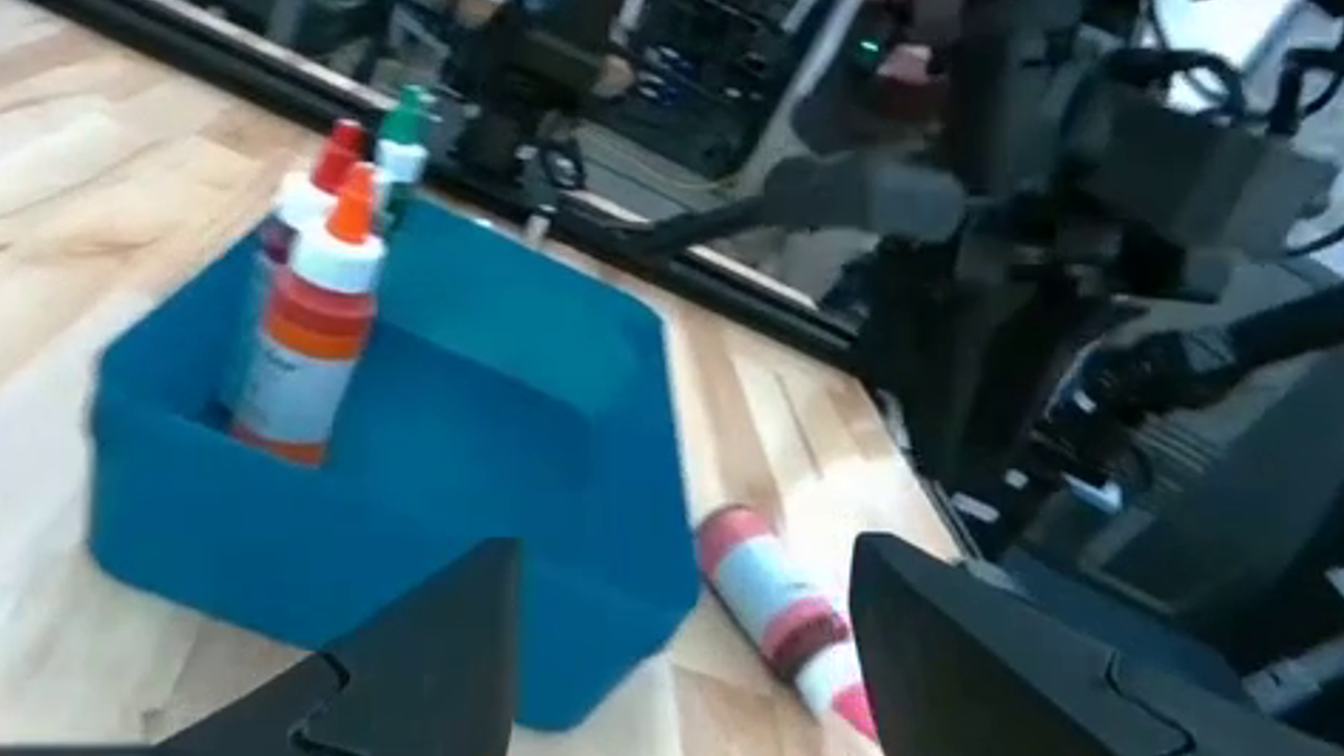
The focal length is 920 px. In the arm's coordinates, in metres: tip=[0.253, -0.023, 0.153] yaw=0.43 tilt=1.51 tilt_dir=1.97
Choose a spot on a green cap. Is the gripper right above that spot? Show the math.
Green cap: at (399, 129)
Going straight down, the gripper lands: below the image
Gap right in the image: about -0.102 m
Gap up in the image: about 0.337 m
Image right, in the arm's axes = (cos(yaw), sin(yaw)) = (cos(0.43), sin(0.43)) = (0.909, 0.417)
Image up, in the arm's axes = (-sin(yaw), cos(yaw)) = (-0.417, 0.909)
Move = gap right * image right + gap up * image up = -0.102 * (0.909, 0.417) + 0.337 * (-0.417, 0.909) = (-0.233, 0.264) m
Goal = tip + move = (0.253, -0.023) + (-0.233, 0.264) = (0.020, 0.241) m
Distance to move = sqrt((-0.233)^2 + 0.264^2) = 0.352 m
Lined up (within 0.02 m)? 0.352 >= 0.02, so no
